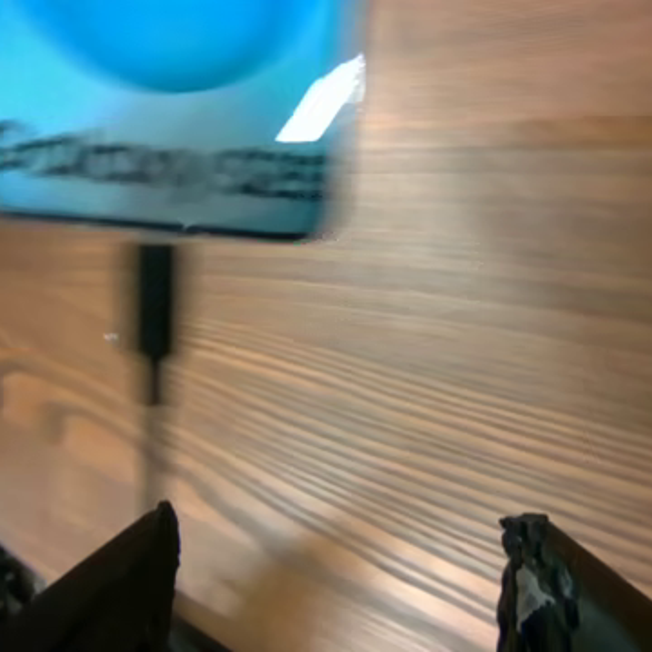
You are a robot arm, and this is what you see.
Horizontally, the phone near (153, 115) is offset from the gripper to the left.
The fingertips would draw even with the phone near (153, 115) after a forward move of 39 millimetres.
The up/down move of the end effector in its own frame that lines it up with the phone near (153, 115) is 62 millimetres up.
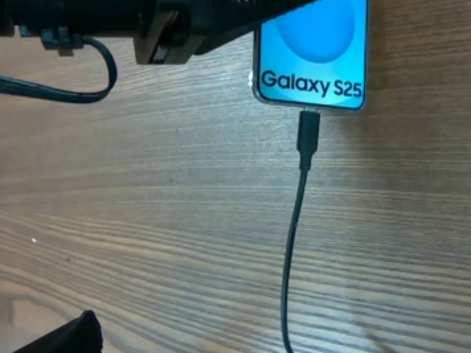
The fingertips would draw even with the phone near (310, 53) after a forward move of 182 millimetres.
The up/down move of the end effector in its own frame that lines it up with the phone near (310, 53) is 37 millimetres up.
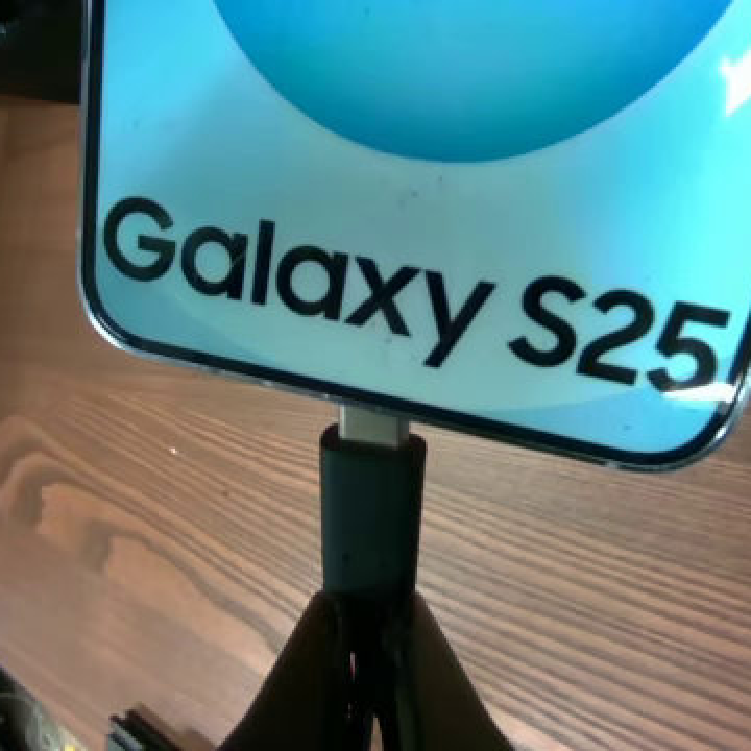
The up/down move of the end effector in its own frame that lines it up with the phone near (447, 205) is 59 millimetres up.
